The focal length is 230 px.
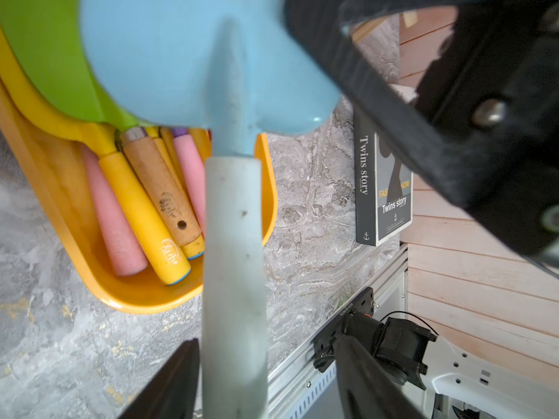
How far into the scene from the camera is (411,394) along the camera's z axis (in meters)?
0.568

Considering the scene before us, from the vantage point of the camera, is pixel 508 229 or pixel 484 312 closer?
pixel 508 229

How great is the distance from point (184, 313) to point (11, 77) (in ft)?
0.707

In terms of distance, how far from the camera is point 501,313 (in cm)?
56.5

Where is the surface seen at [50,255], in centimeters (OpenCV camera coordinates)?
(-17.3, 3.2, 16.7)

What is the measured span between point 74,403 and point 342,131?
0.451 meters

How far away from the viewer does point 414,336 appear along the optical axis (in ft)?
1.238

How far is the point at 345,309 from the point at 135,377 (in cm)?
36.7

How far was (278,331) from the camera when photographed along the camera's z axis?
1.137ft

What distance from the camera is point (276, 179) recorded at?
12.41 inches

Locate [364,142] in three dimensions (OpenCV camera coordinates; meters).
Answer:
(0.146, -0.109, 0.418)

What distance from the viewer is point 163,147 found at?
177mm

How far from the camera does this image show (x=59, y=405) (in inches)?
6.97

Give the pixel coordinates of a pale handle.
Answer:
[233, 290]

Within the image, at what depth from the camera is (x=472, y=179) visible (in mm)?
69

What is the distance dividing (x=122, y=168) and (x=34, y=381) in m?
0.168

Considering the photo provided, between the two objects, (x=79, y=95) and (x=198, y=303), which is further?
(x=198, y=303)

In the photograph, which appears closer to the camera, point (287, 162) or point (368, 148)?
point (287, 162)
